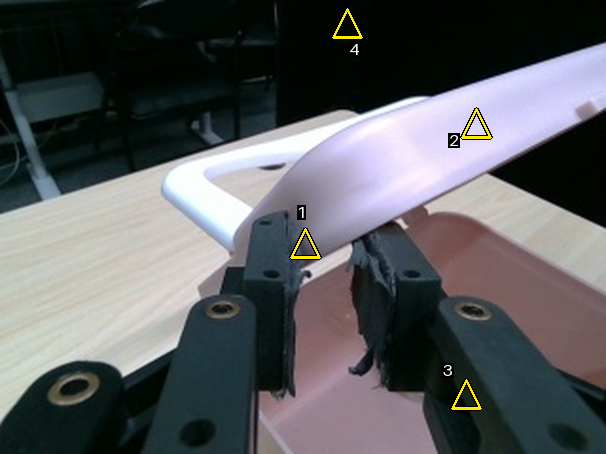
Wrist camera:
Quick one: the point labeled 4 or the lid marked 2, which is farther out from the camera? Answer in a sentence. Of the lid marked 2 and the point labeled 4, the more distant from the viewpoint is the point labeled 4.
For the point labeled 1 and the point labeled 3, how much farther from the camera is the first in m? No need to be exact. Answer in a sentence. The front-to-back separation from the point labeled 3 back to the point labeled 1 is 0.04 meters.
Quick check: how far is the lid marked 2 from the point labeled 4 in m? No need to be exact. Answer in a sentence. In the real scene, the lid marked 2 and the point labeled 4 are separated by 1.49 meters, point to point.
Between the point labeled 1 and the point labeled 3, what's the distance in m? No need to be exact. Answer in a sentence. The point labeled 1 and the point labeled 3 are 0.05 meters apart.
